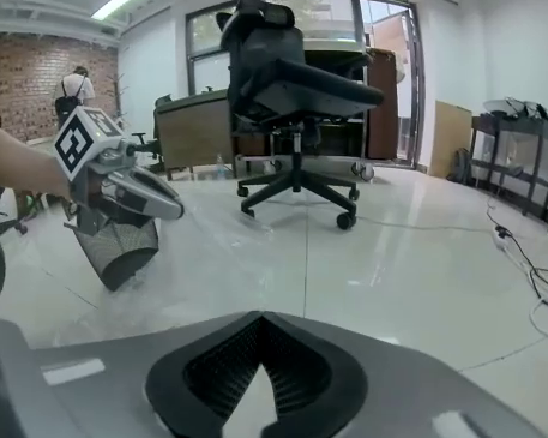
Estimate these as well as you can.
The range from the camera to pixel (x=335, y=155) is 143.5 cm.
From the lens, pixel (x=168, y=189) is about 24.0 cm away.
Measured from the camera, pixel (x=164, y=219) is 21.4 cm away.
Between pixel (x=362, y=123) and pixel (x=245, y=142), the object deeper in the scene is pixel (x=245, y=142).
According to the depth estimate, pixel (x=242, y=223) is 70.8 cm from the camera.
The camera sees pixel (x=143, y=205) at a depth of 19.5 cm.
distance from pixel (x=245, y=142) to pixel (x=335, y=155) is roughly 77.0 cm
